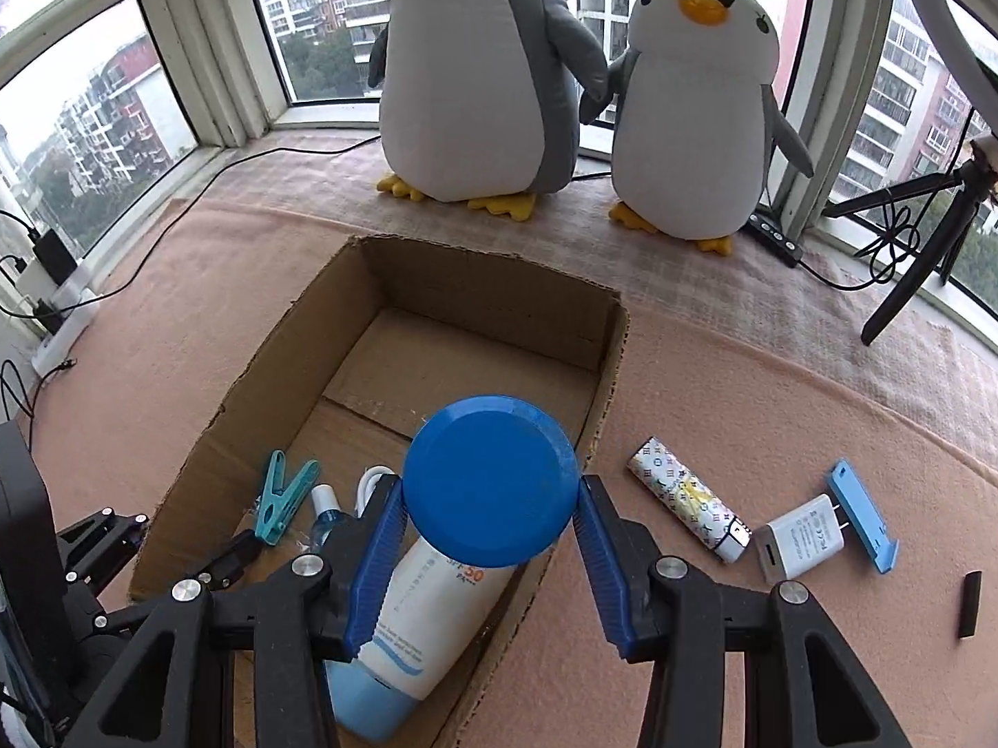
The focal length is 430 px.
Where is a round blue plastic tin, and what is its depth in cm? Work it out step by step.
Location: (492, 470)
Edge pixels: (424, 425), (557, 536)
Apparent size = √((557 - 424)² + (536 - 425)²) = 173 px
True size ≈ 4.7 cm
Distance from the camera = focal length · true size / apparent size = 430 · 4.7 / 173 = 11.7 cm
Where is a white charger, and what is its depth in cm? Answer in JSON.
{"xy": [805, 535], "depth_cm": 16.5}
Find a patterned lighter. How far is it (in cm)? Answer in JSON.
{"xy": [656, 467], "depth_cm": 20.7}
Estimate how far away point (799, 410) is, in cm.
22.3
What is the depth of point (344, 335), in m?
0.259
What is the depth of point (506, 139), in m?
0.286
